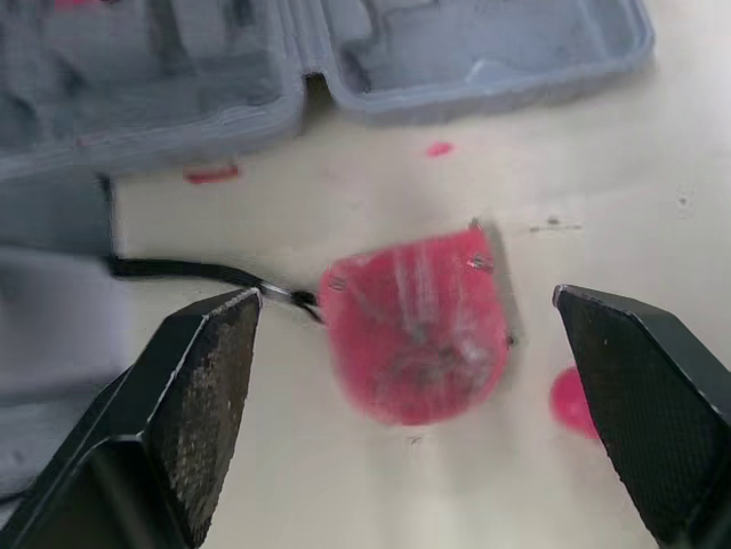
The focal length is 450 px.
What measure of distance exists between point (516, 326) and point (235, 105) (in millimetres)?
133

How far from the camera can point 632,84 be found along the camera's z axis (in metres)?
0.18

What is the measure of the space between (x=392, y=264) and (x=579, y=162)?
0.09m

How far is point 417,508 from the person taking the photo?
14.8cm

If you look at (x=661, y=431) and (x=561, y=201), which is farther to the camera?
(x=561, y=201)

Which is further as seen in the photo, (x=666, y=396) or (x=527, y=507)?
(x=527, y=507)

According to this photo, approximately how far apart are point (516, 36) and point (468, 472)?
16.9 centimetres

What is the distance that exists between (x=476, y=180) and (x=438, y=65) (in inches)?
1.91

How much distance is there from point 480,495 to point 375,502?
0.04m

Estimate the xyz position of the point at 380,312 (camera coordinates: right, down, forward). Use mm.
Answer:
(5, 13, 150)

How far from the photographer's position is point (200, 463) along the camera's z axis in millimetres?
66

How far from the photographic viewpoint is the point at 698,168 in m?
0.18

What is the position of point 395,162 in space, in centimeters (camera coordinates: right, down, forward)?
(1.2, -4.3, 17.4)

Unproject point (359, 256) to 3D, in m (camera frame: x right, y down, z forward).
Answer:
(-0.002, -0.006, 0.154)

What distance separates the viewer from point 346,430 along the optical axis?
5.97 inches

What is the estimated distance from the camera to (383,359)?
146mm

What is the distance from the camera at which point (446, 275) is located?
153 mm

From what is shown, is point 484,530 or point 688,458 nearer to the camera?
point 688,458

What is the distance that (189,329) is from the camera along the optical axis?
0.07m

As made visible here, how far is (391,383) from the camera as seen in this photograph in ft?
0.47

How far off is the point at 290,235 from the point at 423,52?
9.0cm
